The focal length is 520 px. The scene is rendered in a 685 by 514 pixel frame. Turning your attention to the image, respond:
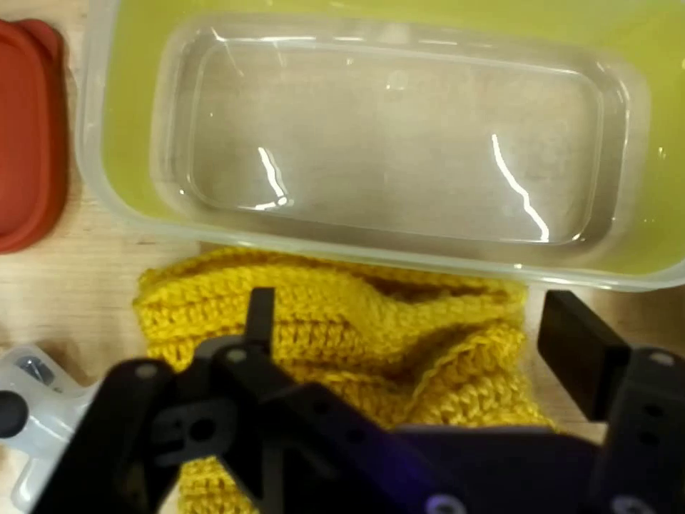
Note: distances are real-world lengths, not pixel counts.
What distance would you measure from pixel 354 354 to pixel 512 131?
0.431 ft

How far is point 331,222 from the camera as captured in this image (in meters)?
0.258

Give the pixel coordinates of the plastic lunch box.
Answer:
[401, 253]

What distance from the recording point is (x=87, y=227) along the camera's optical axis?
0.260 metres

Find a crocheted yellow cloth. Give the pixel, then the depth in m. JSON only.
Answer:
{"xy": [329, 342], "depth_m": 0.223}

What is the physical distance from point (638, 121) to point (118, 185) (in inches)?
9.19

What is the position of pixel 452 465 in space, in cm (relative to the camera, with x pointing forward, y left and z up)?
(8.7, -1.8, -3.4)

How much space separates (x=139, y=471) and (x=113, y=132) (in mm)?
161

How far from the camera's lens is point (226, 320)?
22.9cm

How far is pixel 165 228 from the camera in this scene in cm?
20.8

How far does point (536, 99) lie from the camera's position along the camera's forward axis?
255 mm

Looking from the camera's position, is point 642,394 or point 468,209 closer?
point 642,394

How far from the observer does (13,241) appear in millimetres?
247

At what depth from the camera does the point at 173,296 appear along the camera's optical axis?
228mm

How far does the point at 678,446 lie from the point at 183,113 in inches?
9.40

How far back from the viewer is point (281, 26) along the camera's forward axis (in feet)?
0.844

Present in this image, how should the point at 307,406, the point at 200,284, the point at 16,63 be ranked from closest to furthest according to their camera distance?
the point at 307,406 → the point at 200,284 → the point at 16,63

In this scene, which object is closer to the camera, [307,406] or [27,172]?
[307,406]

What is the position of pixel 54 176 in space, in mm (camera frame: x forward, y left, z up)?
(251, 141, 39)
